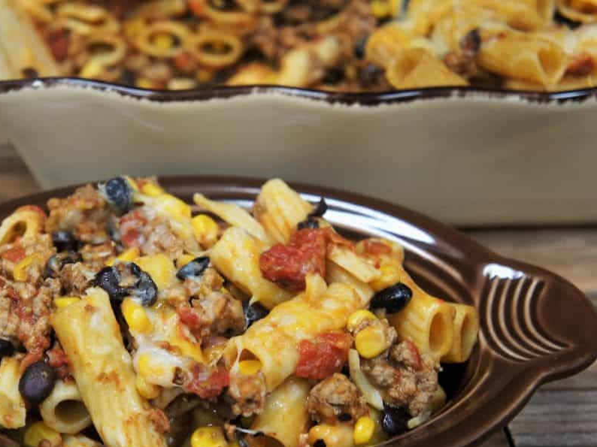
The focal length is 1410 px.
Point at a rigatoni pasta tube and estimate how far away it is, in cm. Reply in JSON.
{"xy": [107, 379], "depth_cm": 35.5}
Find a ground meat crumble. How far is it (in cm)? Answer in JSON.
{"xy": [404, 377], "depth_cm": 36.3}
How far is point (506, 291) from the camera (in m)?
0.395
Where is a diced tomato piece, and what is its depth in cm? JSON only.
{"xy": [296, 258], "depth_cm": 38.0}
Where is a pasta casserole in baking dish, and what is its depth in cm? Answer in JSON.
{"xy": [189, 330], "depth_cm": 36.5}
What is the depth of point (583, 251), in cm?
48.9
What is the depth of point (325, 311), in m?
0.365
